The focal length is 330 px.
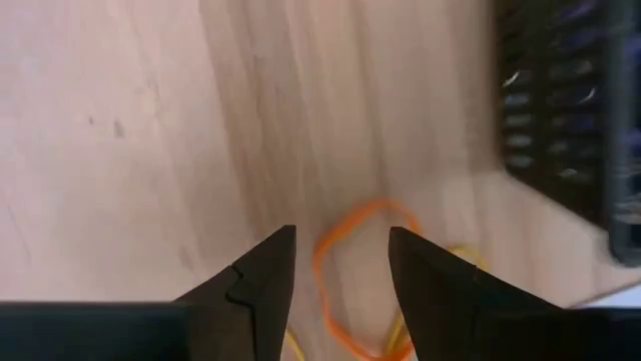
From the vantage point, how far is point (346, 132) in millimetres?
113

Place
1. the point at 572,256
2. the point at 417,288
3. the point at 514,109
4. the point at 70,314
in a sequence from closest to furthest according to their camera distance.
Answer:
the point at 70,314
the point at 417,288
the point at 514,109
the point at 572,256

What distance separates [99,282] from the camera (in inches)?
4.15

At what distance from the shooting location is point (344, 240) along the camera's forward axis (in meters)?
0.119

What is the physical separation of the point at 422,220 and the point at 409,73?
0.054m

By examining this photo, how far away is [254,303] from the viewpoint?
6.0 centimetres

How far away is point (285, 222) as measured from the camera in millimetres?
114

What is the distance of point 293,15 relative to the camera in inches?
4.03

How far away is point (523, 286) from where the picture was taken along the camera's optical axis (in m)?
0.140

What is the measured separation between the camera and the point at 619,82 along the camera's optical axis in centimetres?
6.7

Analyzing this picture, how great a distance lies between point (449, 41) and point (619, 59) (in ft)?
0.183

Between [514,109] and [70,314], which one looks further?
[514,109]

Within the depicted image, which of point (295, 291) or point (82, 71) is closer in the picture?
point (82, 71)

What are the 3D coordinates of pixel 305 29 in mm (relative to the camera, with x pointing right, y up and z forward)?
(-4, 49, 104)

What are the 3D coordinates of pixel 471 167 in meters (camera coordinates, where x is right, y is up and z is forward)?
(0.059, 0.005, 0.125)

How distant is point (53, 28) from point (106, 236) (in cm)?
6.2

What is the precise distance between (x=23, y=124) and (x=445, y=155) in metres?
0.136

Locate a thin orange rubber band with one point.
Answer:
[341, 226]
